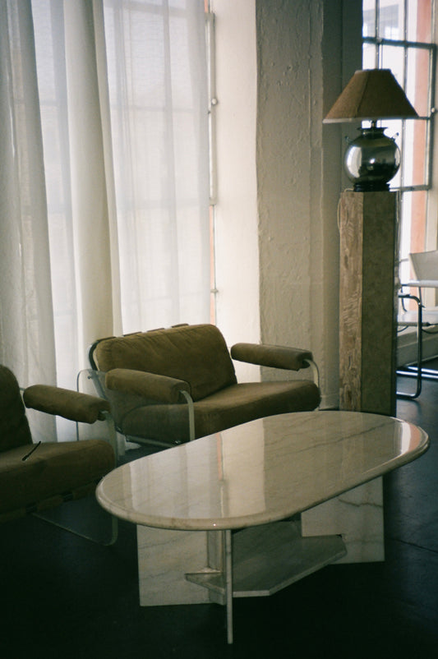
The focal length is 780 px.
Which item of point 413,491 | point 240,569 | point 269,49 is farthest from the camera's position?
point 269,49

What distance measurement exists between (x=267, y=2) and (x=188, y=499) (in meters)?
3.06

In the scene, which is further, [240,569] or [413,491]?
[413,491]

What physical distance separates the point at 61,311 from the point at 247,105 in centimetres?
165

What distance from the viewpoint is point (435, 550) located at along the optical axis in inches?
114

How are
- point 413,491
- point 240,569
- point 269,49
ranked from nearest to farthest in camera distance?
point 240,569, point 413,491, point 269,49

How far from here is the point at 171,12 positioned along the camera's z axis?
395 centimetres

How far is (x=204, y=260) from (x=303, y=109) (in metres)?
1.05

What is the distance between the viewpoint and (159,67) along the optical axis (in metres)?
3.90

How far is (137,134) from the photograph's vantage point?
388cm

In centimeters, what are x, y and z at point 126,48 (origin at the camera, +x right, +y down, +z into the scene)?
(-45, -136, 376)

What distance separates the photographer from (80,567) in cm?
282

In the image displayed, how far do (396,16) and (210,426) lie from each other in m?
3.75

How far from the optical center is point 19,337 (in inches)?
136

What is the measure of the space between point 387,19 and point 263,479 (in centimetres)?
423

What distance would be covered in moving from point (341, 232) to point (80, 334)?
1488 millimetres

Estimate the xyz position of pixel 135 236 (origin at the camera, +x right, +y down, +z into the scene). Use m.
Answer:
(-0.42, -0.47, 3.91)

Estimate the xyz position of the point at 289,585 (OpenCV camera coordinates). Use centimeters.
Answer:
(24, 87, 264)

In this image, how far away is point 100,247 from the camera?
3.71m

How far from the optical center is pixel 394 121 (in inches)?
227

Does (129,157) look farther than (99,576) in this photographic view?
Yes

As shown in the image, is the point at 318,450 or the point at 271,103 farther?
the point at 271,103

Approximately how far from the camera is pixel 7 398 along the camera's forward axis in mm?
3053
